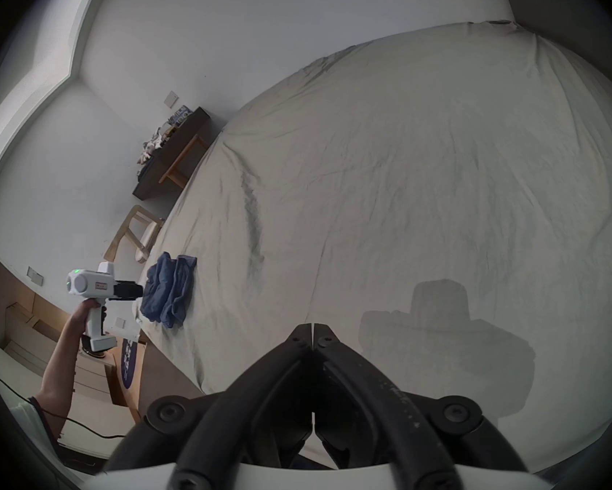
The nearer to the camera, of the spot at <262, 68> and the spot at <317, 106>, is the spot at <317, 106>.
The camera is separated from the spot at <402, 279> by 19 cm.
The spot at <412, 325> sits 17 cm from the camera.
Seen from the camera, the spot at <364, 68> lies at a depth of 51 cm.
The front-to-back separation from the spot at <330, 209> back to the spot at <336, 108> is 15 cm.
